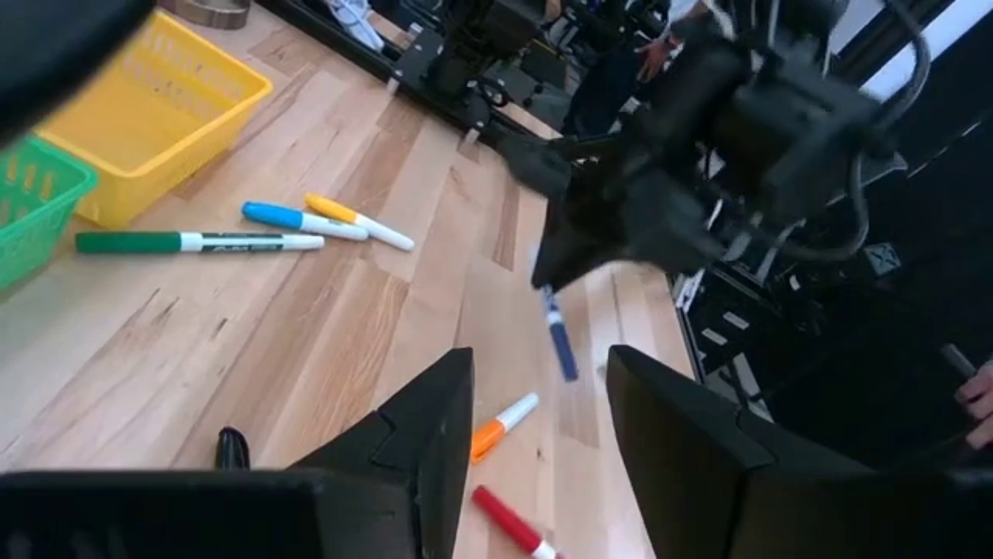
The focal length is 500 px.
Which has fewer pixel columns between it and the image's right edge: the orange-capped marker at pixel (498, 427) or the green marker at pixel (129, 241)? The orange-capped marker
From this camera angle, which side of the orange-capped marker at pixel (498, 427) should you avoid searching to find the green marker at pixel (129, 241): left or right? Right
